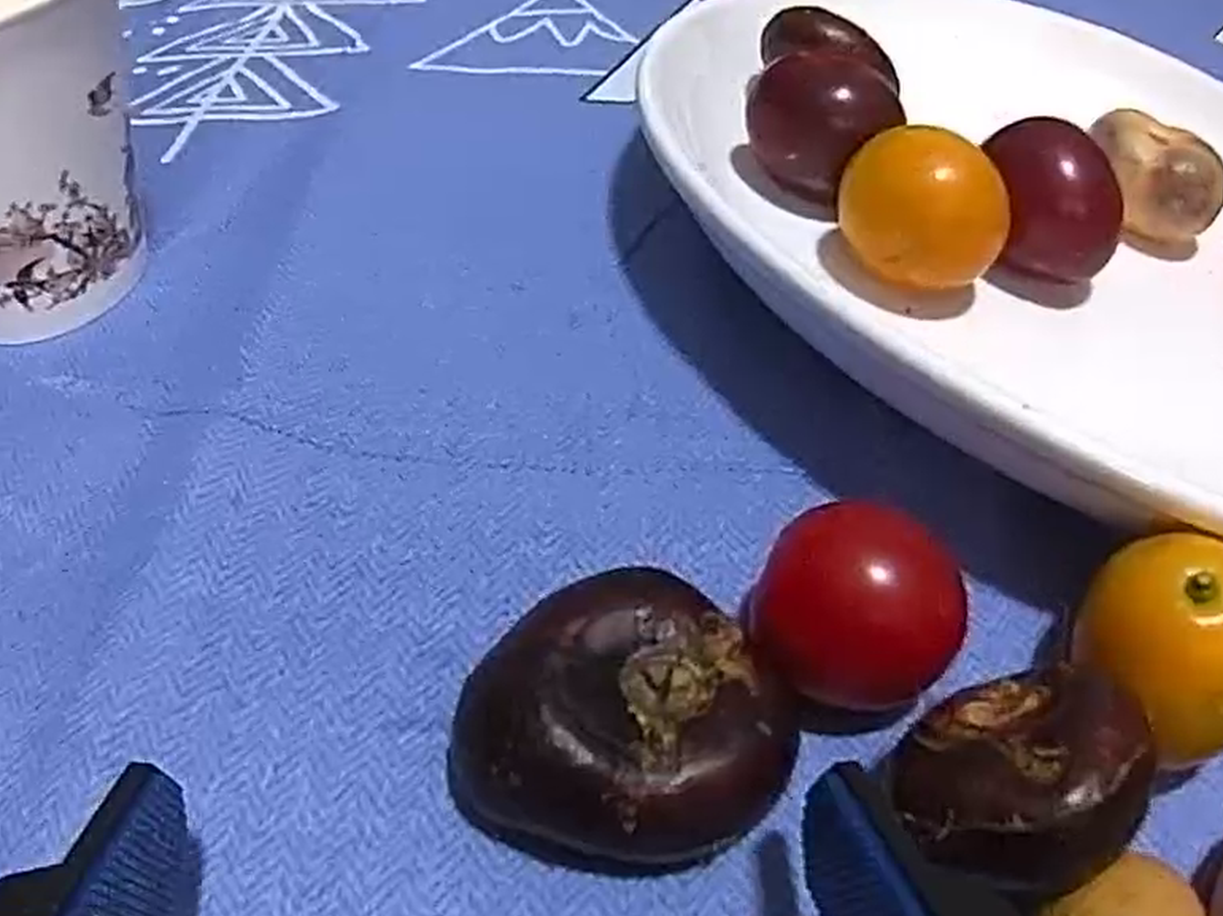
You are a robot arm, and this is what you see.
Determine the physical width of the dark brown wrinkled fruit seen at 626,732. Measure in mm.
43 millimeters.
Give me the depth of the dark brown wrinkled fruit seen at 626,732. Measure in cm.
12.3 centimeters.
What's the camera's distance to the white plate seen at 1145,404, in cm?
17.9 centimeters.
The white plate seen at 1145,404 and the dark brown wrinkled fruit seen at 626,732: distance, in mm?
148 millimeters.
